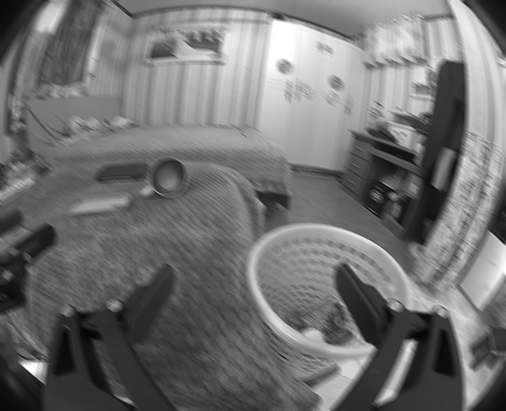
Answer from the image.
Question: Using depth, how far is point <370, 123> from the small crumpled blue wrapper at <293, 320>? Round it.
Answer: Roughly 263 centimeters.

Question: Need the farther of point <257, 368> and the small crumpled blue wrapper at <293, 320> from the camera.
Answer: The small crumpled blue wrapper at <293, 320> is the more distant one.

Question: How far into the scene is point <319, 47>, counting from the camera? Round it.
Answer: I'd estimate 189 centimeters.

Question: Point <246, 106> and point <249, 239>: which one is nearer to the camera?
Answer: Going with point <249, 239>.

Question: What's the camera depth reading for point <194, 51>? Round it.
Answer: Close to 218 centimeters.

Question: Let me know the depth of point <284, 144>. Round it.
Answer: Maybe 249 centimeters.

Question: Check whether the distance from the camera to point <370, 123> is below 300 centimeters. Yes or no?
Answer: yes

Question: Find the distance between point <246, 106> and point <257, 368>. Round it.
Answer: About 313 centimeters apart.

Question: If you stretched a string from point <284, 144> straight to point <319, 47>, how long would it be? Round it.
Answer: They're about 156 centimeters apart.

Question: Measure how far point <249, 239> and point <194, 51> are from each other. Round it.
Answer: Just about 319 centimeters.

